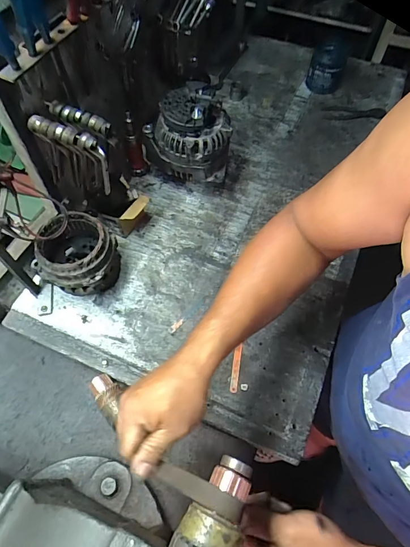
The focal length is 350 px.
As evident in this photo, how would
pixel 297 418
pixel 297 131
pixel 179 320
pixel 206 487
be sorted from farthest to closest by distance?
pixel 297 131, pixel 179 320, pixel 297 418, pixel 206 487

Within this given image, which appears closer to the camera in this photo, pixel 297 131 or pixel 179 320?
pixel 179 320

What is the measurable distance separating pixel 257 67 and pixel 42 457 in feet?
3.610

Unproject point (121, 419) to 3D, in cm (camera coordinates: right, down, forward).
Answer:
(-8.6, 15.1, 36.4)

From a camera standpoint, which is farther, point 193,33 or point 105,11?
point 193,33

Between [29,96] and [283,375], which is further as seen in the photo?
[283,375]

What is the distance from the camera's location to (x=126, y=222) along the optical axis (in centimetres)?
71.4

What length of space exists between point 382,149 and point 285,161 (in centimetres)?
61.8

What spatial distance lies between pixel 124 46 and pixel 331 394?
0.759m

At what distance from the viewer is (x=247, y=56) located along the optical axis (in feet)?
3.435

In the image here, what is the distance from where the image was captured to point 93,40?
1.844ft

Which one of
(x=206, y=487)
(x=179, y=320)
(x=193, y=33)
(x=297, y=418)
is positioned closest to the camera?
(x=206, y=487)

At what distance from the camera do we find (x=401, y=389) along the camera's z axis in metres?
0.326

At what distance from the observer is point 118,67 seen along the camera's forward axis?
2.170ft

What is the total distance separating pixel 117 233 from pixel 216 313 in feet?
1.325

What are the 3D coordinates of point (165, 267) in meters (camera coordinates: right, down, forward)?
(-0.080, -0.012, 0.712)

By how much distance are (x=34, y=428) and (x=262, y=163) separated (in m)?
0.733

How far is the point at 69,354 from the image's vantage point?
0.634 metres

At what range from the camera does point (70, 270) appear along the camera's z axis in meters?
0.576

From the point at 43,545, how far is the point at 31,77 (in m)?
0.554

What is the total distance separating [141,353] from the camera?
2.049 feet

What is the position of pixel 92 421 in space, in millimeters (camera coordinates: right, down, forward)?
(-192, 252, 599)

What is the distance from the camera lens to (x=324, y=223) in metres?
0.379
